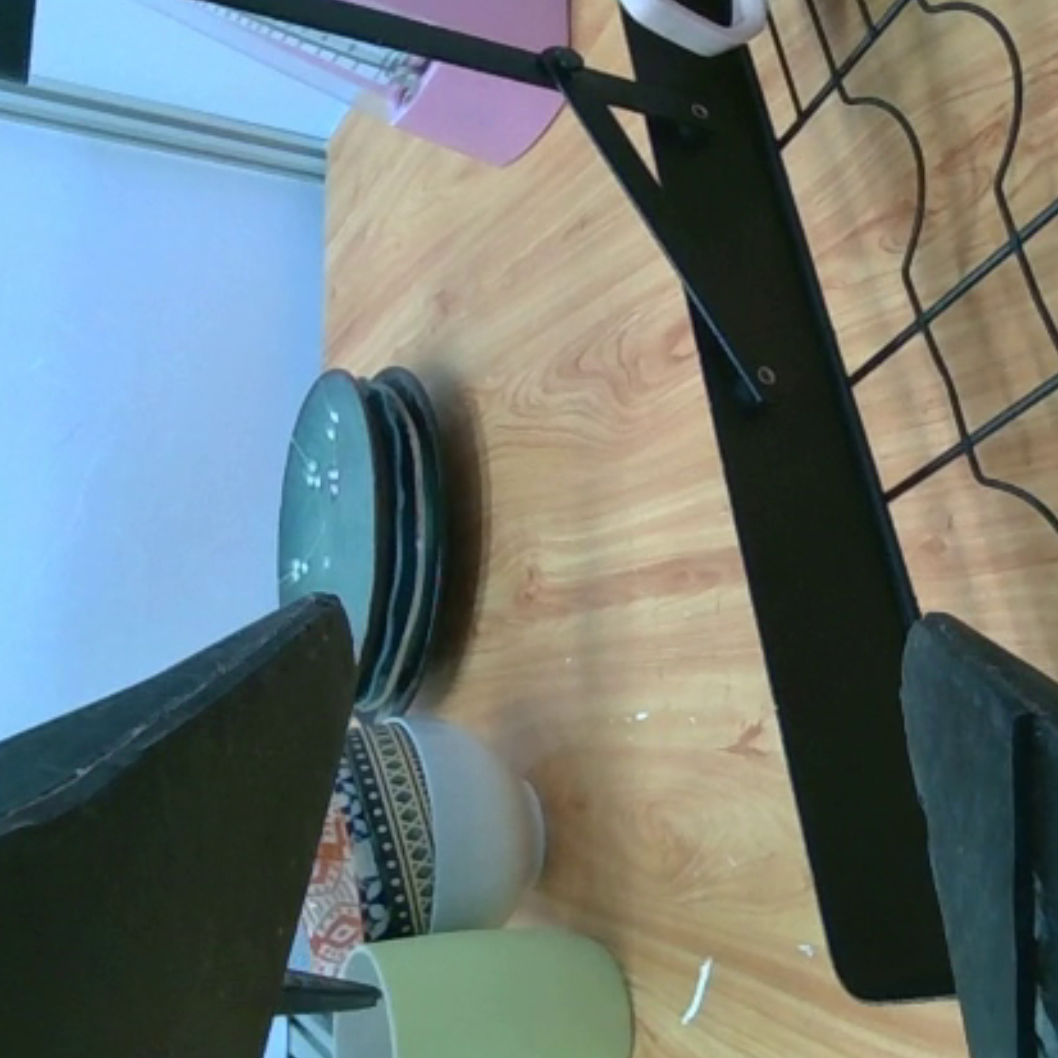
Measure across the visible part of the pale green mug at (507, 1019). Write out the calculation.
True size ≈ 12.1 cm
Edge pixels: (336, 1019), (631, 1019)
Size in pixels = 631 − 336 = 295 px
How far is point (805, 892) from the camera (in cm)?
35.6
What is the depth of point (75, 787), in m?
0.083
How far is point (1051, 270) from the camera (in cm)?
28.9
